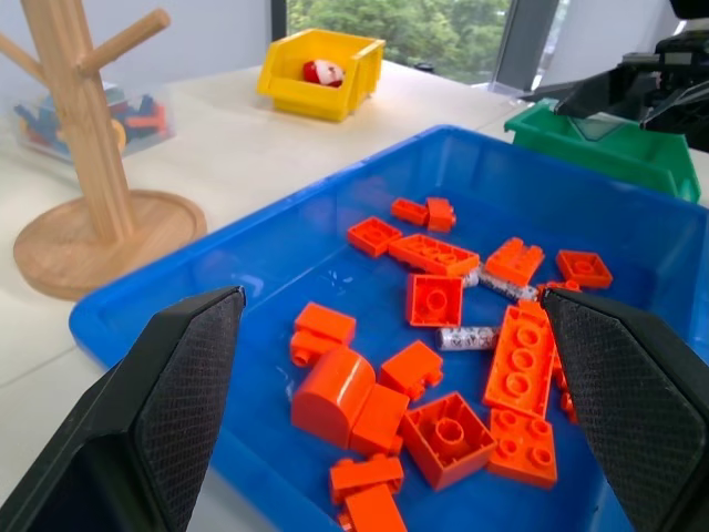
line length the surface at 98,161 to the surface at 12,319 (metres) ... 0.111
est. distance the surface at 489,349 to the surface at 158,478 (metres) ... 0.230
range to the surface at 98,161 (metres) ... 0.274
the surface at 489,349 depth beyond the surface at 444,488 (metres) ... 0.067
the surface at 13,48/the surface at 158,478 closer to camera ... surface at 158,478
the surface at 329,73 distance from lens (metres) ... 0.625
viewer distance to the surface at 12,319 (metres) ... 0.263
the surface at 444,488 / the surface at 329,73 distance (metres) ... 0.583
